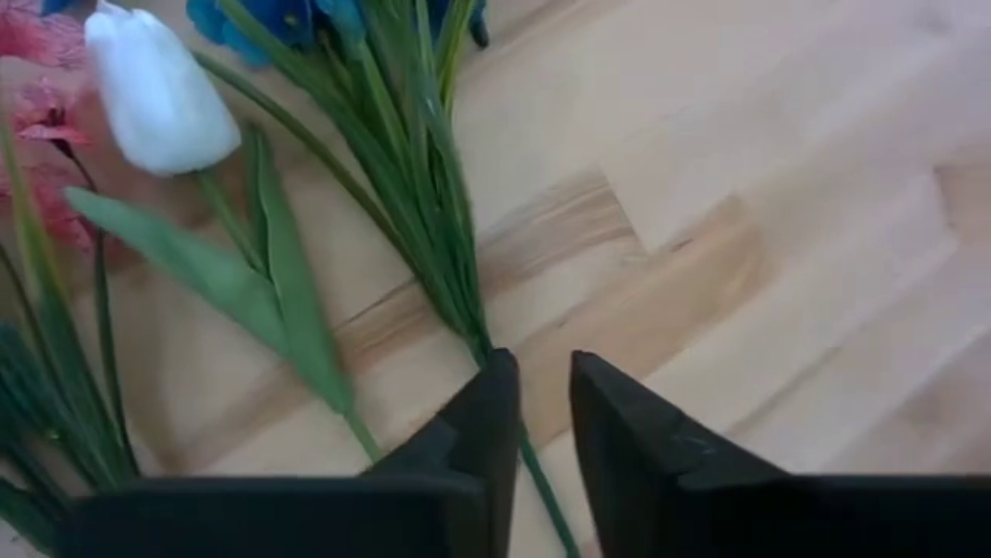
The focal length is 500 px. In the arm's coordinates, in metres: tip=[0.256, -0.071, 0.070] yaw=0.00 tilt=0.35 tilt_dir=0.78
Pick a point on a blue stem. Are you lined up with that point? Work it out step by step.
Blue stem: pixel (442, 264)
Where the gripper would land: (477, 316)
Error right in the image ~ -0.014 m
Error up in the image ~ 0.020 m
Image right, in the arm's axes = (cos(yaw), sin(yaw)) = (cos(0.00), sin(0.00)) = (1.000, 0.000)
Image up, in the arm's axes = (-sin(yaw), cos(yaw)) = (0.000, 1.000)
Move = error right * image right + error up * image up = -0.014 * (1.000, 0.000) + 0.020 * (0.000, 1.000) = (-0.014, 0.020) m
Target = tip + move = (0.256, -0.071) + (-0.014, 0.020) = (0.242, -0.051) m
Distance to move = sqrt((-0.014)**2 + 0.020**2) = 0.024 m
Lined up (within 0.02 m)? 0.024 >= 0.02, so no
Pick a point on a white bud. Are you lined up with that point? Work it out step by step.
White bud: pixel (152, 106)
Where the gripper would land: (477, 316)
Error right in the image ~ -0.092 m
Error up in the image ~ 0.064 m
Image right, in the arm's axes = (cos(yaw), sin(yaw)) = (cos(0.00), sin(0.00)) = (1.000, 0.000)
Image up, in the arm's axes = (-sin(yaw), cos(yaw)) = (0.000, 1.000)
Move = error right * image right + error up * image up = -0.092 * (1.000, 0.000) + 0.064 * (0.000, 1.000) = (-0.092, 0.064) m
Target = tip + move = (0.256, -0.071) + (-0.092, 0.064) = (0.164, -0.007) m
Distance to move = sqrt((-0.092)**2 + 0.064**2) = 0.112 m
Lined up (within 0.02 m)? 0.112 >= 0.02, so no
